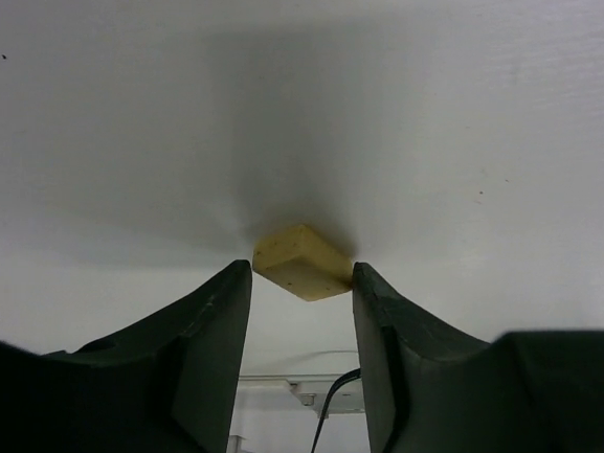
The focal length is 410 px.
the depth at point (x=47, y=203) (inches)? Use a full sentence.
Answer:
Seen from the camera, point (x=47, y=203) lies at a depth of 5.5 in.
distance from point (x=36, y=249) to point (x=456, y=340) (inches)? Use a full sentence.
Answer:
Going straight from point (x=36, y=249) to point (x=456, y=340) covers 6.5 in.
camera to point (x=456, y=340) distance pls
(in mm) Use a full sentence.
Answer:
The estimated depth of point (x=456, y=340) from the camera is 75 mm.
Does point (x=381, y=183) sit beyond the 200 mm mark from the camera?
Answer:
nope
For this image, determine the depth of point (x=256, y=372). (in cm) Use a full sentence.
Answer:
The camera sees point (x=256, y=372) at a depth of 30.7 cm.
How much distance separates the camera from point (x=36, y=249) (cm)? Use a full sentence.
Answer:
From where the picture was taken, point (x=36, y=249) is about 16.7 cm away.
